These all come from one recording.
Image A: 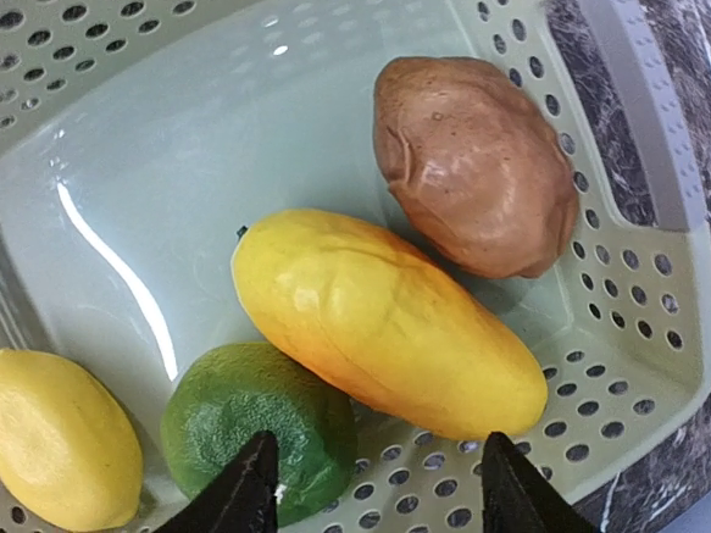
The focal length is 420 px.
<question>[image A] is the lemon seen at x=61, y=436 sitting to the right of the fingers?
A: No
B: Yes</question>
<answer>A: No</answer>
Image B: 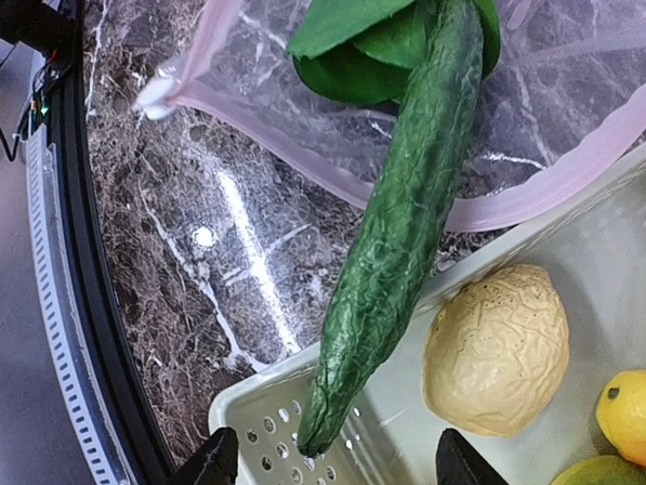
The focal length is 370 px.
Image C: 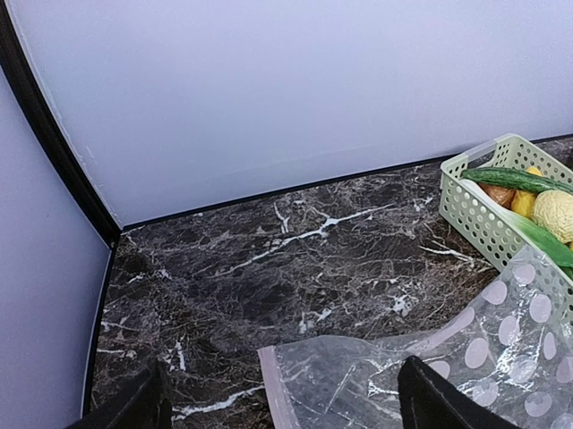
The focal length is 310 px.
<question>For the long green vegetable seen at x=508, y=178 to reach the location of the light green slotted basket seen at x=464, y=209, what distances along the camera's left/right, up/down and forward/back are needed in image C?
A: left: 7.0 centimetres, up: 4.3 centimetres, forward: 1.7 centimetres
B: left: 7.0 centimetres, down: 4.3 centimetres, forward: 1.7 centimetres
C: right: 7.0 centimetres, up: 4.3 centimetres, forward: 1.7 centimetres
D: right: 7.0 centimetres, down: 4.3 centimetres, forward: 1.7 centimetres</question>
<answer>B: left: 7.0 centimetres, down: 4.3 centimetres, forward: 1.7 centimetres</answer>
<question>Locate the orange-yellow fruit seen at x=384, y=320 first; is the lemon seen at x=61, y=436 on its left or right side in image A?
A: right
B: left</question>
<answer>B: left</answer>
